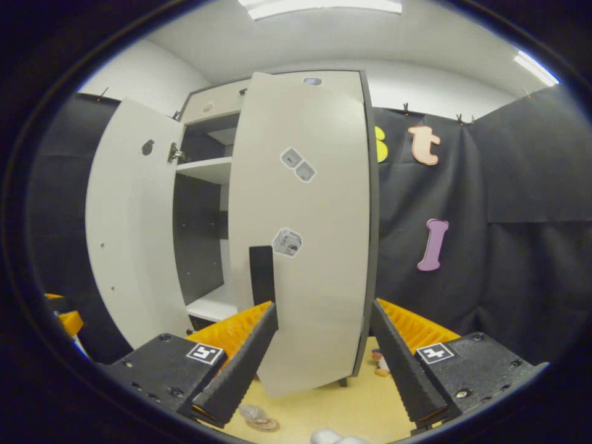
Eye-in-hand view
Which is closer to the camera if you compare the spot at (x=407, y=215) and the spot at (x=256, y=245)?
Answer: The spot at (x=256, y=245).
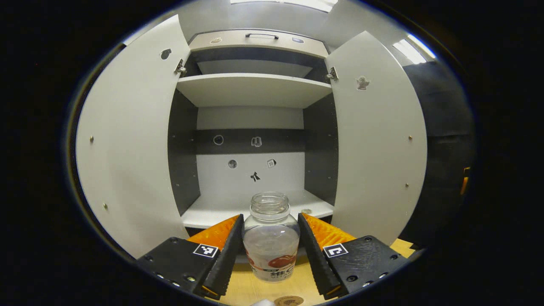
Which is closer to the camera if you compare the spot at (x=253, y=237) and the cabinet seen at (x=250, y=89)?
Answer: The spot at (x=253, y=237).
